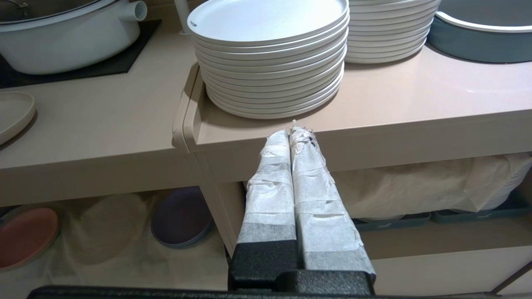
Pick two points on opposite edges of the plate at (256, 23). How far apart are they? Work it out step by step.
True span ≈ 20.5 cm
Endpoints: (188, 23), (337, 23)
Apparent span = 337 - 188 = 149 px
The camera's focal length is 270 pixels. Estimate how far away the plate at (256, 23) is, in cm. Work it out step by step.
Distance = focal length × true span / apparent span = 270 × 20.5 / 149 = 37.1 cm
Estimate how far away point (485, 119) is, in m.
0.376
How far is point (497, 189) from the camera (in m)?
0.664
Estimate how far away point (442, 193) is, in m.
0.662
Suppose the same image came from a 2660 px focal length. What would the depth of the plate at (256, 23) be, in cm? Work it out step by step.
Distance = focal length × true span / apparent span = 2660 × 20.5 / 149 = 366.0 cm
